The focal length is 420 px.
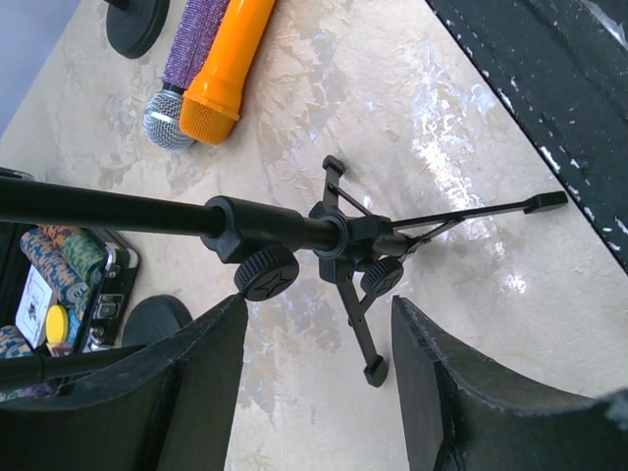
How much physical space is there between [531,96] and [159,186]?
0.37 m

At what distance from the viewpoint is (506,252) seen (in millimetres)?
241

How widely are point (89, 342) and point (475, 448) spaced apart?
47.9 centimetres

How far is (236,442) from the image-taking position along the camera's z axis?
361mm

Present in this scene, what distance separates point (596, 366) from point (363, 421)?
0.15 m

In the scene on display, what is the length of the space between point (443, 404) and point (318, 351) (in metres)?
0.25

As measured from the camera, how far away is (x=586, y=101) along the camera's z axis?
0.22m

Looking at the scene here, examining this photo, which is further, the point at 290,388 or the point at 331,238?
the point at 290,388

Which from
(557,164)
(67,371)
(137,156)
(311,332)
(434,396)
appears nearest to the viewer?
(434,396)

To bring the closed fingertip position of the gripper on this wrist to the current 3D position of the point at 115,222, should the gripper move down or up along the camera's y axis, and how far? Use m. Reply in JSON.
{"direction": "up", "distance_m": 0.029}

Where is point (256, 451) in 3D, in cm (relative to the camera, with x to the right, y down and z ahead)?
(-4.7, 17.8, 34.7)

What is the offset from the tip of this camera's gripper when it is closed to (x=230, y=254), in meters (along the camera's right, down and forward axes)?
(-0.030, -0.019, -0.006)

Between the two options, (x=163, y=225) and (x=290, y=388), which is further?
(x=290, y=388)

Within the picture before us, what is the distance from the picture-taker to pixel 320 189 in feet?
1.08

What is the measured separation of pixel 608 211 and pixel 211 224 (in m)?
0.20

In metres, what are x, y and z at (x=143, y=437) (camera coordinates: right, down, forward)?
(-0.028, 0.033, 0.070)

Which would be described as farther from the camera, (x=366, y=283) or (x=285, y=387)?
(x=285, y=387)

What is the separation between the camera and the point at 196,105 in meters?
0.36

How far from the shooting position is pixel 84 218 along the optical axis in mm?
112

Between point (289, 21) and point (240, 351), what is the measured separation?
0.32m

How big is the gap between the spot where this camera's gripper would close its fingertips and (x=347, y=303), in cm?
8.5

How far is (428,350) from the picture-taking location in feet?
0.31

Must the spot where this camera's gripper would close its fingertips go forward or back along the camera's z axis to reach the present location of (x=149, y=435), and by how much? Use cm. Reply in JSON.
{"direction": "back", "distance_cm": 7.6}

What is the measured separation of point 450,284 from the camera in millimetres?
260

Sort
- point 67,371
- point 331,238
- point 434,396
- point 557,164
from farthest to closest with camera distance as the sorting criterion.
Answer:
point 67,371 > point 557,164 > point 331,238 > point 434,396

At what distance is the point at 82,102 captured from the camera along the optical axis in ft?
1.93

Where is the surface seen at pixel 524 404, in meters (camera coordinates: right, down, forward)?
(0.031, 0.025, 0.060)
